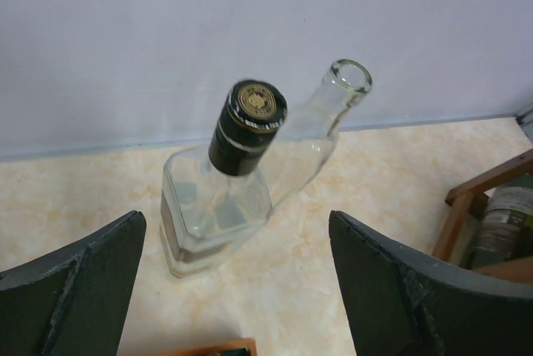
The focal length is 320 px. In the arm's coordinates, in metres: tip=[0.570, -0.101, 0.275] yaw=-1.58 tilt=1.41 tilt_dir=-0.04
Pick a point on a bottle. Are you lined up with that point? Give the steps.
Bottle: pixel (216, 205)
Going straight down, the gripper lands at: (192, 306)
Offset right in the image ≈ -0.003 m
Offset up in the image ≈ 0.028 m
Image right, in the arm's axes = (cos(yaw), sin(yaw)) = (cos(-1.58), sin(-1.58)) = (-0.009, -1.000)
Image up, in the arm's axes = (-sin(yaw), cos(yaw)) = (1.000, -0.009)
Move = offset right × image right + offset up × image up = -0.003 × (-0.009, -1.000) + 0.028 × (1.000, -0.009) = (0.028, 0.003) m
New position = tip + move = (0.570, -0.101) + (0.028, 0.003) = (0.598, -0.098) m
Length of the move = √(0.028² + 0.003²) = 0.028 m
Lined up (within 0.02 m)? 0.028 ≥ 0.02, so no
